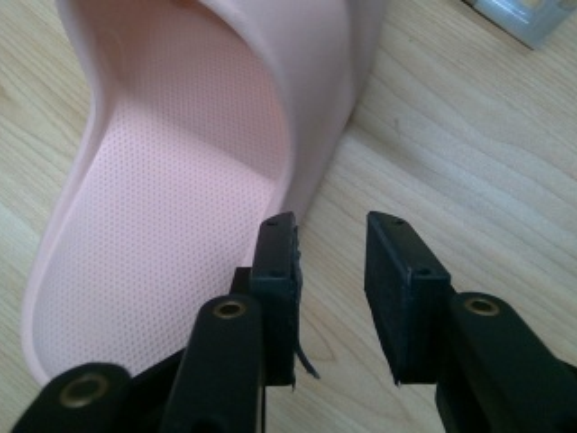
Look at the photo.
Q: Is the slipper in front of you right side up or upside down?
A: The slipper is right side up, with its footbed showing.
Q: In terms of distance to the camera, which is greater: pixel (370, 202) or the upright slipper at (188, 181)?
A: pixel (370, 202)
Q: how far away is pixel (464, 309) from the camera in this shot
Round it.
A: That's 7 cm.
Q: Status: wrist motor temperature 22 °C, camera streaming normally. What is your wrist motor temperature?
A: 22 °C
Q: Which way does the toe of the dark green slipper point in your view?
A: The slipper is pale pink, not dark green, and its toe end points toward the top of the view.
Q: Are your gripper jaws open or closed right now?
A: They are open.
